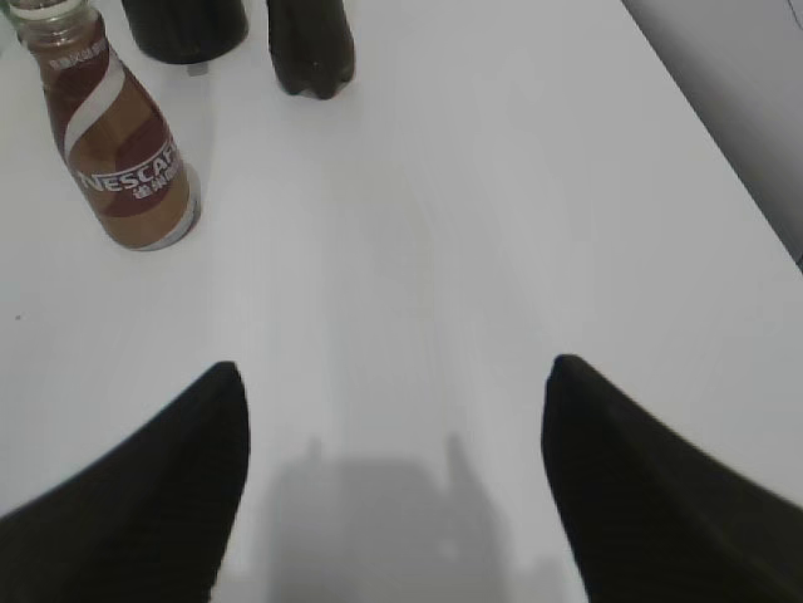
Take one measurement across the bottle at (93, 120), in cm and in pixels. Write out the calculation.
Physical size ≈ 4.9 cm
Edges: (55, 142), (145, 92)
Size in pixels = √((145 - 55)² + (142 - 92)²) = 103 px
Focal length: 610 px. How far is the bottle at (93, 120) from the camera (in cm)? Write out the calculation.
Distance from the camera = focal length × physical size / size in pixels = 610 × 4.9 / 103 = 29.0 cm
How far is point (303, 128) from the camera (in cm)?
42.7
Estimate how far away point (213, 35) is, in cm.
46.9
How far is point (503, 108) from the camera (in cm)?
43.2
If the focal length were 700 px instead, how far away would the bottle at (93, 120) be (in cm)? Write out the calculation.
Distance from the camera = focal length × physical size / size in pixels = 700 × 4.9 / 103 = 33.3 cm
